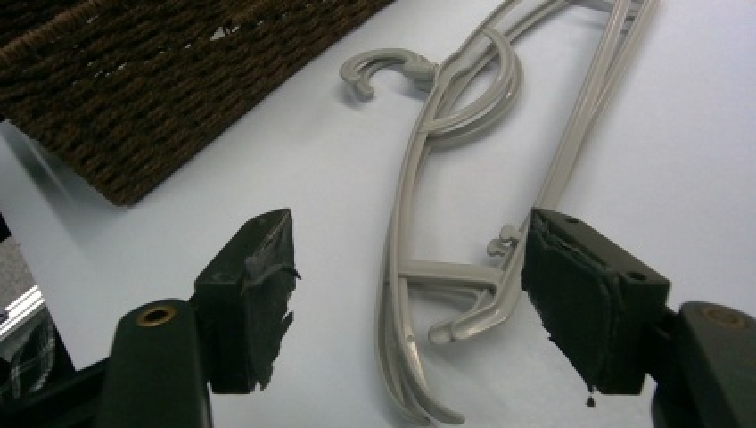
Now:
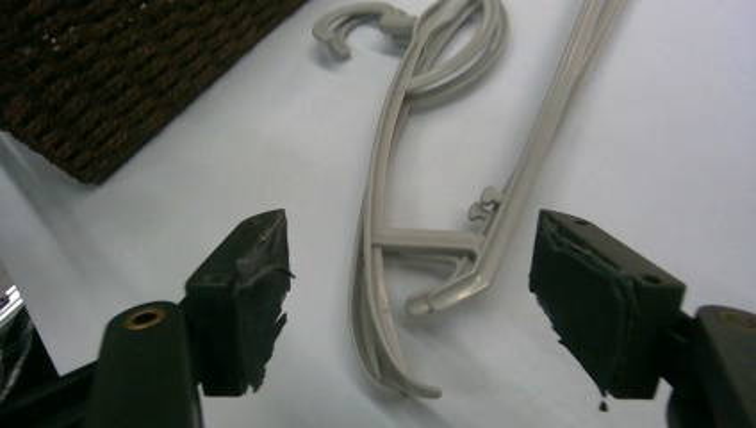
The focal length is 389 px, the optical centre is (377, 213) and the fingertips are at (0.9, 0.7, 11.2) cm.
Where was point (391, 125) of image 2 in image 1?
[415, 162]
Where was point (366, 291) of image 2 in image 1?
[393, 319]
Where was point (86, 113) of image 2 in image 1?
[127, 140]
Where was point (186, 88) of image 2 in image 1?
[218, 120]
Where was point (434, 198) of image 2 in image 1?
[454, 234]
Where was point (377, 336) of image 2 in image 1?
[402, 360]
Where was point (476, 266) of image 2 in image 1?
[496, 299]
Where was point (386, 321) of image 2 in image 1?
[410, 348]
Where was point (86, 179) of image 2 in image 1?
[119, 201]
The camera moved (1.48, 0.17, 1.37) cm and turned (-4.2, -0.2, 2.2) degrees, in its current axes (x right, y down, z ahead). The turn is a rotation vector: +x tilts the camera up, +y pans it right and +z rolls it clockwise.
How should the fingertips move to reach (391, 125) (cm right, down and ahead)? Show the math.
Match in image 1: (415, 162)
Lens distortion: small
Corrected for the turn = (415, 162) rotated by (4.2, 0.2, -2.2) degrees = (414, 131)
Parallax in x = 414 − 391 = 23 px
Pixels from centre = 414 − 377 = 37 px
Depth = (focal length × move right − pixels from centre × move ahead) / parallax = (389 × 1.48 − 37 × 1.37) / 23 = (575.72 − 50.69) / 23 = 525.03 / 23 = 22.8 cm
Right of the camera = (x − centre x) × depth / focal length = (391 − 377) × 22.8 / 389 = 0.8 cm
Down from the camera = (y − centre y) × depth / focal length = (125 − 213) × 22.8 / 389 = -5.2 cm
From the fingertips = (right, down, depth) − fingertips = (0.8, -5.2, 22.8) − (0.9, 0.7, 11.2) = (-0.1, -5.9, 11.6) cm
Is that point where the fingertips would close? no
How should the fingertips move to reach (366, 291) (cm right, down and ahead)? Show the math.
Match in image 1: (393, 319)
Lens distortion: small
Corrected for the turn = (393, 319) rotated by (4.2, 0.2, -2.2) degrees = (398, 288)
Parallax in x = 398 − 366 = 32 px
Pixels from centre = 398 − 377 = 21 px
Depth = (focal length × move right − pixels from centre × move ahead) / parallax = (389 × 1.48 − 21 × 1.37) / 32 = (575.72 − 28.77) / 32 = 546.95 / 32 = 17.1 cm
Right of the camera = (x − centre x) × depth / focal length = (366 − 377) × 17.1 / 389 = -0.5 cm
Down from the camera = (y − centre y) × depth / focal length = (291 − 213) × 17.1 / 389 = 3.4 cm
From the fingertips = (right, down, depth) − fingertips = (-0.5, 3.4, 17.1) − (0.9, 0.7, 11.2) = (-1.4, 2.7, 5.9) cm
Is that point where the fingertips would close? no
